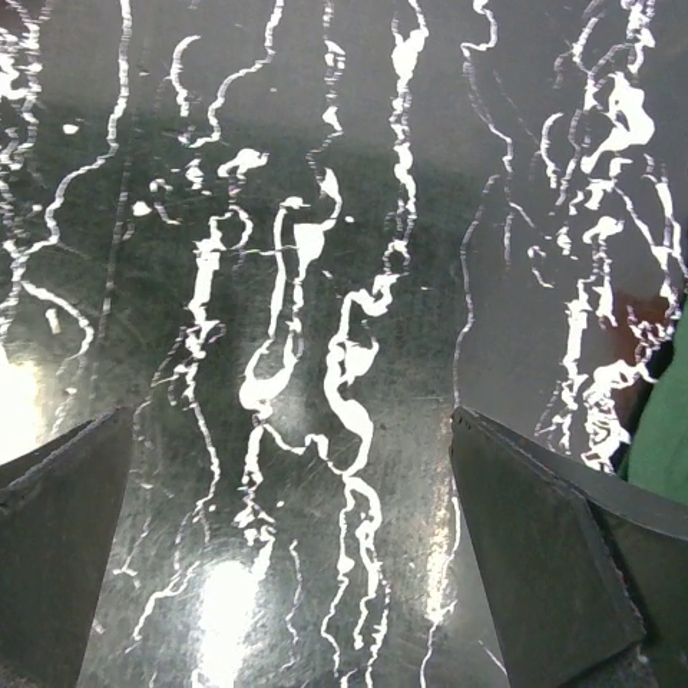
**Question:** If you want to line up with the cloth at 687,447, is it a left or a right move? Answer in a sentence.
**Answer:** That's right.

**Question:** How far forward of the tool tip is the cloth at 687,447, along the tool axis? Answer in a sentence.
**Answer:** The cloth at 687,447 is 63 mm ahead.

